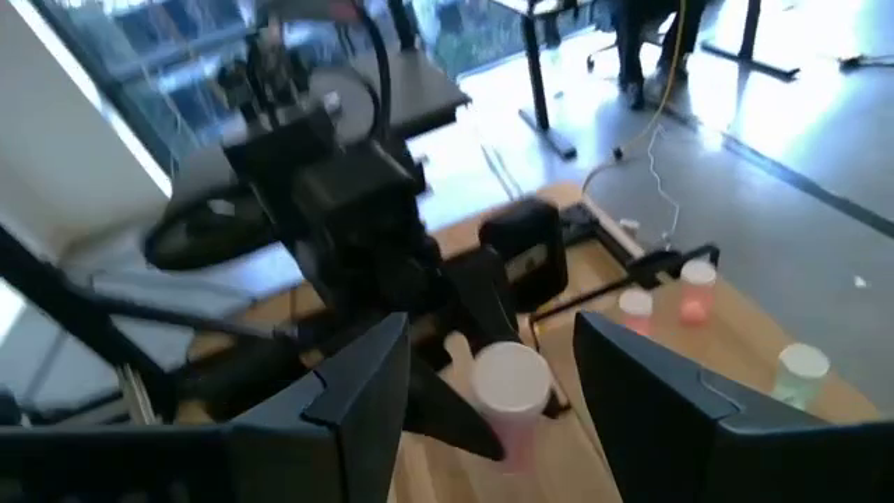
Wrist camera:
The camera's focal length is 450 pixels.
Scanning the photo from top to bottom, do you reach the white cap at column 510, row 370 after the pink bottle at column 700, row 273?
Yes.
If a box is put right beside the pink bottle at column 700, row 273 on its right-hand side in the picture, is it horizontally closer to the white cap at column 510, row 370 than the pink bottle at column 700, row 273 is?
No.
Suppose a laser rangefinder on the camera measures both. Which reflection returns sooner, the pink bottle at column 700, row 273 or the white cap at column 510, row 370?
The white cap.
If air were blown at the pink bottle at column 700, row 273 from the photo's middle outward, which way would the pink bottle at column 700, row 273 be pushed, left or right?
Right.
